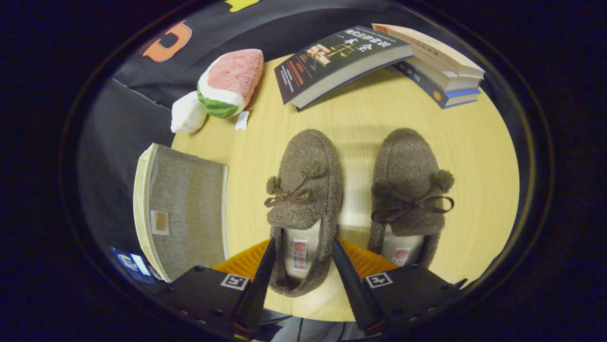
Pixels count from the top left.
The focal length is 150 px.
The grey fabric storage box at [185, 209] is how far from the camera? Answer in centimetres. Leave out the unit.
18.1

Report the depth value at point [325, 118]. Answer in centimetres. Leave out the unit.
24.8

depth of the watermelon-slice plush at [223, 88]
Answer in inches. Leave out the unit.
9.1

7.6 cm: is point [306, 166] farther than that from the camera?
Yes

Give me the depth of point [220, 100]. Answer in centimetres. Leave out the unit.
23.6

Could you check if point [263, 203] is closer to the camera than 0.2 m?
No

